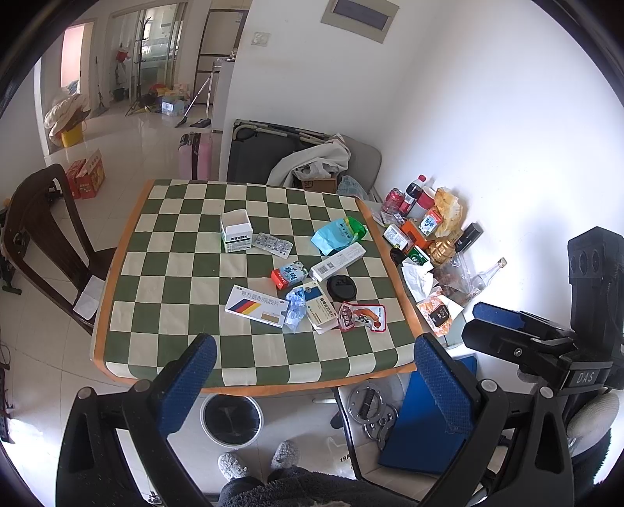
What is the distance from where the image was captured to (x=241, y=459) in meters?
0.701

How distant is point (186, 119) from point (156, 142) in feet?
2.150

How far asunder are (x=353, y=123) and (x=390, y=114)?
23.3 cm

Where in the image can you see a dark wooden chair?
(39, 233)

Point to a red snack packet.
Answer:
[361,317]

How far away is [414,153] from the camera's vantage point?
985mm

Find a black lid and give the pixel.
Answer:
(341, 288)

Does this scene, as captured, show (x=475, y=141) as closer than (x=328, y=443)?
Yes

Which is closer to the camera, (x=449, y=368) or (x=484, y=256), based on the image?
(x=449, y=368)

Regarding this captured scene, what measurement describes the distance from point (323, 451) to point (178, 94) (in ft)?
12.972

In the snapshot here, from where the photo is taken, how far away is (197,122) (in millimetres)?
2177

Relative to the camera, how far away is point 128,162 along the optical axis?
4.919ft

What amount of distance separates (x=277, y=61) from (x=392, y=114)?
709 mm

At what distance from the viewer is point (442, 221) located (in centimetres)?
68.4

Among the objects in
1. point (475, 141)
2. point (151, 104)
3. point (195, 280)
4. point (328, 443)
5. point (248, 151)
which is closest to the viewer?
point (195, 280)

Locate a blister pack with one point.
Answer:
(272, 244)

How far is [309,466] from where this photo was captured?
75.6 centimetres

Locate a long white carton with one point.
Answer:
[338,261]

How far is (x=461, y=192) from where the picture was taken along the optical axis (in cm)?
73.9

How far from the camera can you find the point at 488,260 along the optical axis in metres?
0.629

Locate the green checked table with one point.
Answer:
[163, 273]

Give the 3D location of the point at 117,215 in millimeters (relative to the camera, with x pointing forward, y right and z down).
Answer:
(1183, -1337, -340)

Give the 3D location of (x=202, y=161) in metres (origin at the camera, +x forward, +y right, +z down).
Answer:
(1.329, -0.733, -0.679)
